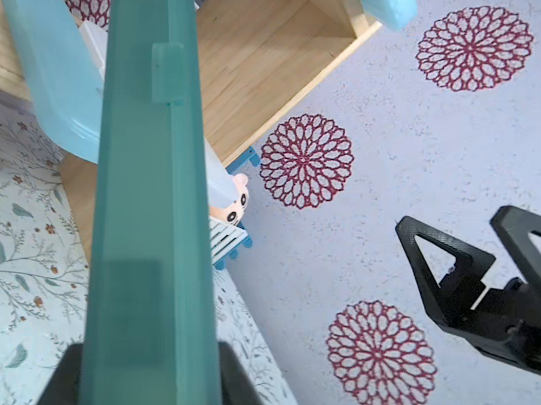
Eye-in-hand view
I want to know how far the surface at 392,384 is from the camera. Roughly is fine. Spell it out.

thirty-three inches

What's the depth of the surface at 509,359 in this frame? Roughly is fine. Spell it out.

fourteen inches

From the camera's point of view, is the surface at 234,64 more than 8.6 inches away? True or false?

true

I'd like the distance from the camera to the case at pixel 147,161. Roughly is fine. Spell it out.

three inches

How far does the surface at 343,344 lie from the point of view of this shot? Roughly is fine. Spell it out.

thirty-four inches

So which is further, the surface at 288,4 or the surface at 416,213?

the surface at 416,213

If you measured straight from the case at pixel 147,161 to the surface at 288,4 with a ruler, what would you get? Roughly is fine. Spell it out.

seventeen inches

From where this photo was taken, how far away is the surface at 472,287? Roughly is fine. Spell it out.

fifteen inches

